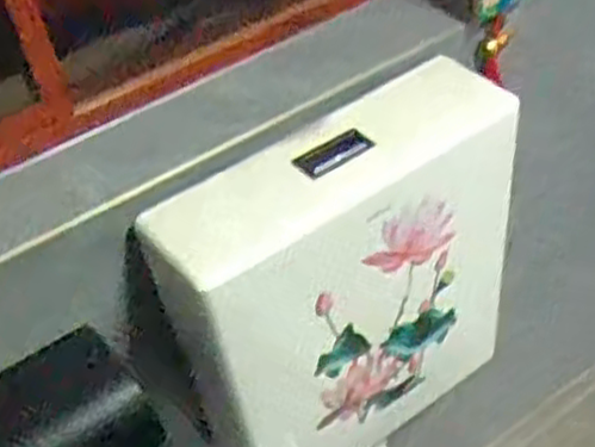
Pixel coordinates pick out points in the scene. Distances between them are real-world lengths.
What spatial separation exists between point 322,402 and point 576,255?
2.565 ft

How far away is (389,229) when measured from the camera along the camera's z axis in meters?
0.799

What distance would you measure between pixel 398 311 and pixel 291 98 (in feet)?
0.873

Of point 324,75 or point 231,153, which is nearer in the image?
point 231,153

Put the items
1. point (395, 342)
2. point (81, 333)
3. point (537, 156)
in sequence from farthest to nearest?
point (537, 156) > point (395, 342) > point (81, 333)

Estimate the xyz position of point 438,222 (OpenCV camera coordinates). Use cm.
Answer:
(13.7, -0.1, 83.9)

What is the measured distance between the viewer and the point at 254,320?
0.796m

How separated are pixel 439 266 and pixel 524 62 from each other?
0.355 metres

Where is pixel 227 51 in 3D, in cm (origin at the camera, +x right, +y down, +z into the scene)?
(-7.2, -17.8, 92.1)

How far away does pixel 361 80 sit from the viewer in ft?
2.923

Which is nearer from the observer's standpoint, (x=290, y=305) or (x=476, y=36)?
(x=290, y=305)

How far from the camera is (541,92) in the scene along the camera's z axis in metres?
1.249

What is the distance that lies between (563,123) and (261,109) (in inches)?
22.21

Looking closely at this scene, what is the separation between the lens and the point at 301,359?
85.6cm

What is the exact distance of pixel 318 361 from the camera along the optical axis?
86.3 centimetres

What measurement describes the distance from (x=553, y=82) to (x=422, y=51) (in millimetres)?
410

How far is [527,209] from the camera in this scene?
1.450 m

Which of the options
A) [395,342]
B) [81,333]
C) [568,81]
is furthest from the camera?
[568,81]

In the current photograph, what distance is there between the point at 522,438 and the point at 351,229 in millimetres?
964

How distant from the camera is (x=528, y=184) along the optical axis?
141.1cm

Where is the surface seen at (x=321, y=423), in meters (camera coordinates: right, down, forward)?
(0.025, 0.215, 0.925)

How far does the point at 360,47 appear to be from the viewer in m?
0.968
